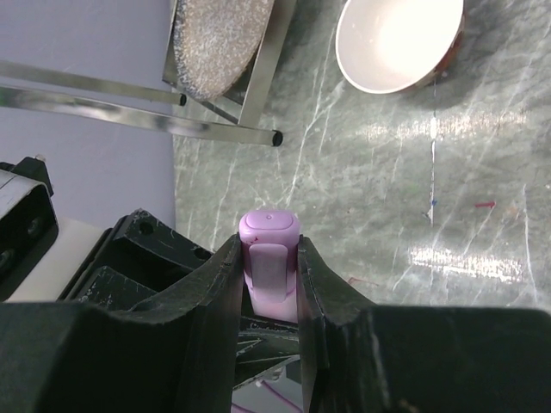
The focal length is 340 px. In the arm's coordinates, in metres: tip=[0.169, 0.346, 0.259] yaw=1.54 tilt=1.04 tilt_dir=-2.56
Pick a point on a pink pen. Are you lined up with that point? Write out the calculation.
Pink pen: at (269, 232)
Spot straight below the gripper: (459, 207)
Offset right in the image ≈ 0.015 m (as if seen from straight overhead; perspective puts the point's pixel left of the landing spot)
Offset up in the image ≈ 0.009 m (as if seen from straight overhead; perspective puts the point's pixel below the landing spot)
Image right, in the arm's axes = (cos(yaw), sin(yaw)) = (cos(1.54), sin(1.54)) = (0.031, 1.000)
Image up, in the arm's axes = (-sin(yaw), cos(yaw)) = (-1.000, 0.031)
Move = offset right × image right + offset up × image up = 0.015 × (0.031, 1.000) + 0.009 × (-1.000, 0.031) = (-0.009, 0.015) m
Target = tip + move = (0.169, 0.346) + (-0.009, 0.015) = (0.160, 0.361) m
Distance to move = √((-0.009)² + 0.015²) = 0.017 m
Lined up (within 0.02 m)? 0.017 < 0.02, so yes
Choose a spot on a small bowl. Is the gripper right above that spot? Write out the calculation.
Small bowl: at (394, 45)
Spot straight below the gripper: (459, 207)
Offset right in the image ≈ -0.063 m
Offset up in the image ≈ 0.163 m
Image right, in the arm's axes = (cos(yaw), sin(yaw)) = (cos(1.54), sin(1.54)) = (0.031, 1.000)
Image up, in the arm's axes = (-sin(yaw), cos(yaw)) = (-1.000, 0.031)
Move = offset right × image right + offset up × image up = -0.063 × (0.031, 1.000) + 0.163 × (-1.000, 0.031) = (-0.165, -0.058) m
Target = tip + move = (0.169, 0.346) + (-0.165, -0.058) = (0.004, 0.288) m
Distance to move = √((-0.165)² + (-0.058)²) = 0.175 m
Lined up (within 0.02 m)? 0.175 ≥ 0.02, so no
